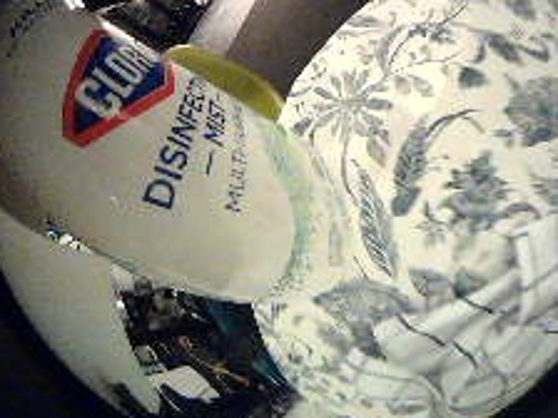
The spot at (477, 155) sits 0.12 meters from the camera.
The spot at (168, 3) and the spot at (399, 153) are 3.91 meters apart.
Measured from the camera, the spot at (260, 1) is 1.27 meters away.
Of the spot at (342, 128) and the spot at (442, 120), the camera is farther from the spot at (342, 128).
Going straight from the spot at (260, 1) to the spot at (477, 155) covers 2.61 meters.
